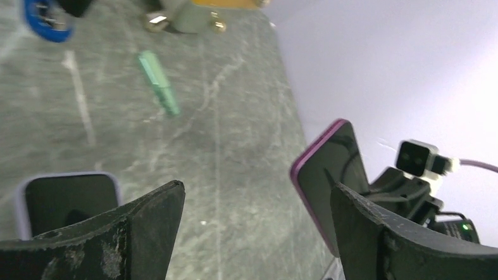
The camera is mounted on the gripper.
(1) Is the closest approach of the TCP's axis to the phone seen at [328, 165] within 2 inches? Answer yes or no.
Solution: No
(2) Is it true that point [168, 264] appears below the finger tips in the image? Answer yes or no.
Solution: Yes
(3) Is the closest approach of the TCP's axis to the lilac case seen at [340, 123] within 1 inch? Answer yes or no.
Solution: No
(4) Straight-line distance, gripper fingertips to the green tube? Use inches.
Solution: About 10.2 inches
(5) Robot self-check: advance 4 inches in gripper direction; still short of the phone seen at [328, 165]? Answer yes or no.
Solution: No
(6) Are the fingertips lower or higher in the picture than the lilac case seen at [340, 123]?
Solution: Lower
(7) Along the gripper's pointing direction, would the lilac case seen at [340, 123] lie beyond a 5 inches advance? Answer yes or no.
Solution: No
